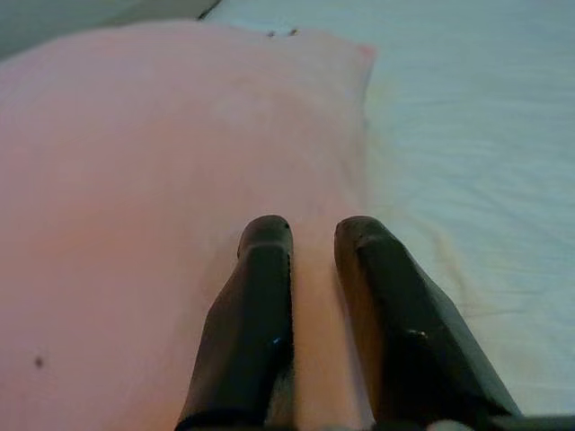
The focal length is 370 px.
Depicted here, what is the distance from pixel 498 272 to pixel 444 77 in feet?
1.03

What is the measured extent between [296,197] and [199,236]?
0.128ft

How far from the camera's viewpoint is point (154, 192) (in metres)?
0.13

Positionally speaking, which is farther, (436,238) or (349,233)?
(436,238)

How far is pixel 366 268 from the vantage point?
0.07 m

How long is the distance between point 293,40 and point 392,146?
0.473 ft

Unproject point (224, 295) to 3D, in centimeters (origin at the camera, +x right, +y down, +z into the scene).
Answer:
(-1.2, 1.6, 7.1)

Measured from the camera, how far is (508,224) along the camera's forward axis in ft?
0.86

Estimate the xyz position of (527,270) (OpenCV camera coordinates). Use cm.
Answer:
(15.2, 3.6, 23.1)

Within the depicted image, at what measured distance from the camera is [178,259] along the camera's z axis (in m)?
0.11

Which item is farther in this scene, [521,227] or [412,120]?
[412,120]

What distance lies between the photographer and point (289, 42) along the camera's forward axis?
0.808 ft

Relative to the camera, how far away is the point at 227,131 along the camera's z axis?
0.16 metres

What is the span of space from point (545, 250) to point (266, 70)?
0.21 m

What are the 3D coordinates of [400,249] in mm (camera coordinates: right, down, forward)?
(24, 8, 78)

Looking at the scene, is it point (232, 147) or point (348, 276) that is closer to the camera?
point (348, 276)

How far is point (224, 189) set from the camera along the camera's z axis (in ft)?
0.45

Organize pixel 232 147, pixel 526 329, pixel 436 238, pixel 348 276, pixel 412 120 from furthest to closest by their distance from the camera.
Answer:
pixel 412 120
pixel 436 238
pixel 526 329
pixel 232 147
pixel 348 276

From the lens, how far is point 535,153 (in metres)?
0.33

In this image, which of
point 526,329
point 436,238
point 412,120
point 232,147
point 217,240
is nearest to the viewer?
point 217,240

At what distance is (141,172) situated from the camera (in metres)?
0.14

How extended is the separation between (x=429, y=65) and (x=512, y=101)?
12.7 cm

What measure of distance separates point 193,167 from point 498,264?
0.662 feet
